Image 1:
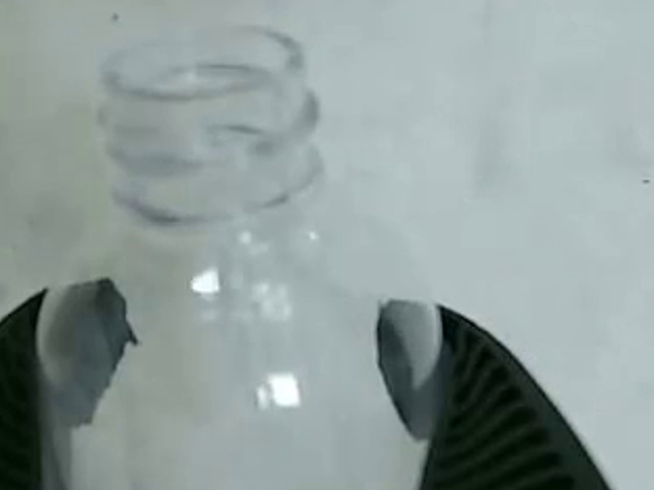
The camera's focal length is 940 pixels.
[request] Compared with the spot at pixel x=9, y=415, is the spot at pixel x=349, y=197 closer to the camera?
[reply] No
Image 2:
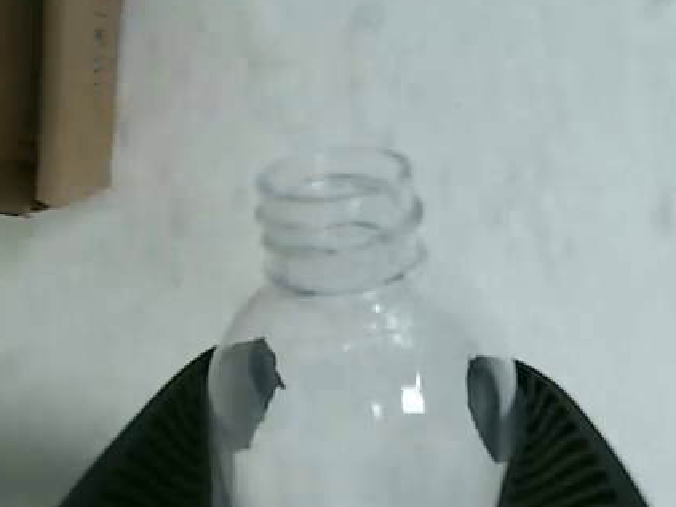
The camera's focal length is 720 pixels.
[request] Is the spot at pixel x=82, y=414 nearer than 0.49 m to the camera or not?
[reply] Yes
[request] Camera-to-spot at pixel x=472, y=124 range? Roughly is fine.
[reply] 0.24 m
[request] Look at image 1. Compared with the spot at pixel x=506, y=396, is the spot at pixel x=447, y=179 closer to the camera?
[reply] No
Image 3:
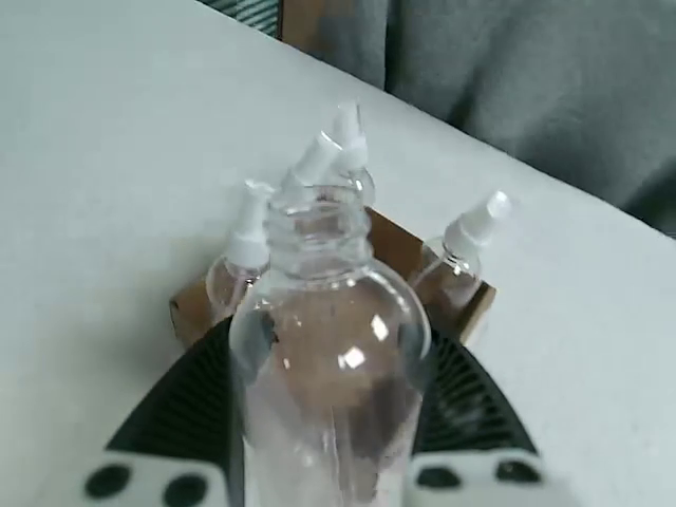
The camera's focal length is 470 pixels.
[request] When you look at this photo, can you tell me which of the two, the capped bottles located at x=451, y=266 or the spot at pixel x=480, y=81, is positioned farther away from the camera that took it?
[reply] The spot at pixel x=480, y=81
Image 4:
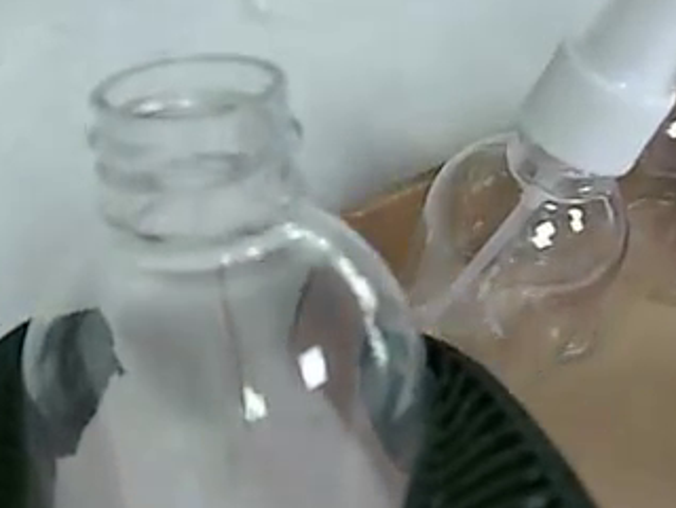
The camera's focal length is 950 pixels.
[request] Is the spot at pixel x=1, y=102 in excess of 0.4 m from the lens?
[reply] No
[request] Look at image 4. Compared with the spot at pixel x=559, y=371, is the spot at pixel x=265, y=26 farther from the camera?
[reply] Yes
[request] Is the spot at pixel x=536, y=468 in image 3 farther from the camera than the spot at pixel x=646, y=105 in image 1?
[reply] No
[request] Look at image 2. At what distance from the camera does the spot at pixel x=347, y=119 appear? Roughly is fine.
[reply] 0.24 m
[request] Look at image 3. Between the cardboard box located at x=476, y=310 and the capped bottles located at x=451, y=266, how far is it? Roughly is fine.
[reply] 0.05 m
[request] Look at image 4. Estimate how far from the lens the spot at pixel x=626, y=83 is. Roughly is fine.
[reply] 0.16 m
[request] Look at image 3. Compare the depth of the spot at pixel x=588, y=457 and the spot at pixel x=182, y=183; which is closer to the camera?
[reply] The spot at pixel x=588, y=457
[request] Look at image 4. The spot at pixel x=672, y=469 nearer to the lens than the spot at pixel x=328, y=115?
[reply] Yes
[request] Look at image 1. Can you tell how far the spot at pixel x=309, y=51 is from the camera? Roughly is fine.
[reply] 0.17 m
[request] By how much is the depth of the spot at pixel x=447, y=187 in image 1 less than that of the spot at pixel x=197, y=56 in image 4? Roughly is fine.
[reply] 0.15 m
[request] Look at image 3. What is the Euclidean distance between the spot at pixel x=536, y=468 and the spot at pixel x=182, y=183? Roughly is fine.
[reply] 0.37 m
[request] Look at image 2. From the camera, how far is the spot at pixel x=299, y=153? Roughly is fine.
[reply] 0.24 m
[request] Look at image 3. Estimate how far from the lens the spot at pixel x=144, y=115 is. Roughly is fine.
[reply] 0.43 m
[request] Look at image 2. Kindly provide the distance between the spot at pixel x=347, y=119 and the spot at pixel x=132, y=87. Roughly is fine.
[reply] 0.07 m
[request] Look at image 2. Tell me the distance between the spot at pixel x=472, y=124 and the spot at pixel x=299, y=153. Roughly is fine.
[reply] 0.06 m
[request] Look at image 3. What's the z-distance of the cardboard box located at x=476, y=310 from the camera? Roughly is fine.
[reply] 0.30 m
